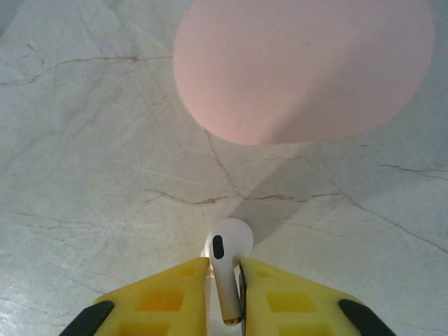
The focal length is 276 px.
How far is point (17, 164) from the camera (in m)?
0.100
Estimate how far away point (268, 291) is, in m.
0.068
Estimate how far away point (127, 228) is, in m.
0.104
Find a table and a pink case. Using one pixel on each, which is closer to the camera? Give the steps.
Table: at (84, 140), depth ≈ 9.6 cm
Pink case: at (301, 70), depth ≈ 6.2 cm
Compare the depths: 6.2 < 9.6
Answer: pink case
